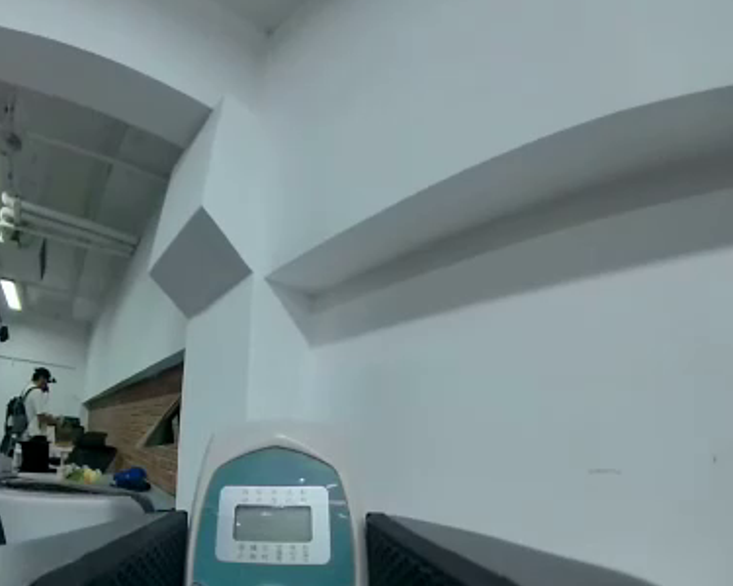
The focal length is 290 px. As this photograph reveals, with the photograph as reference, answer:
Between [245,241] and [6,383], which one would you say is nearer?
[245,241]

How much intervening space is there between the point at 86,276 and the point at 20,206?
1749mm

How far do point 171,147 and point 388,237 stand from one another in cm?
226.2

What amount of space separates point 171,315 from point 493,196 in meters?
1.313

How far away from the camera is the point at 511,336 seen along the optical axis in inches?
20.27

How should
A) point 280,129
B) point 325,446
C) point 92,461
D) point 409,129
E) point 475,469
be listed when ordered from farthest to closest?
point 92,461
point 280,129
point 409,129
point 475,469
point 325,446

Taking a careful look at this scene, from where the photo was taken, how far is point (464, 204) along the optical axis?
56.0cm

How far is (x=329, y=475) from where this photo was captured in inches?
3.18

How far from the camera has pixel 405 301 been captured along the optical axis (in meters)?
0.658

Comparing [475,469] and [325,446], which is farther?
[475,469]

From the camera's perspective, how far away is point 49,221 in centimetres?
167.1

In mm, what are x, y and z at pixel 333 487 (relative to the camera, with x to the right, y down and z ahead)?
(-7, 59, 78)

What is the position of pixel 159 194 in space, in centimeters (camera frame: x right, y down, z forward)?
(-177.2, -100.5, 227.3)

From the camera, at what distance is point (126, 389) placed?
1.878 metres

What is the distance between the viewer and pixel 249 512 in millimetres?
66

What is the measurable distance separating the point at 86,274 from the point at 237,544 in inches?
178.13

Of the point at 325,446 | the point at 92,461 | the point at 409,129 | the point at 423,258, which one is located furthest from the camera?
the point at 92,461

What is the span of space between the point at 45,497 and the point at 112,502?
0.028 metres

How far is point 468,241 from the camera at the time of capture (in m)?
0.624

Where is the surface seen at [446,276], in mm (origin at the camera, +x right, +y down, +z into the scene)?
(161, -35, 625)

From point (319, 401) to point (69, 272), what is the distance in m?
4.255

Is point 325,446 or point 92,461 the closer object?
point 325,446

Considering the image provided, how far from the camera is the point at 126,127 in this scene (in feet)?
5.495
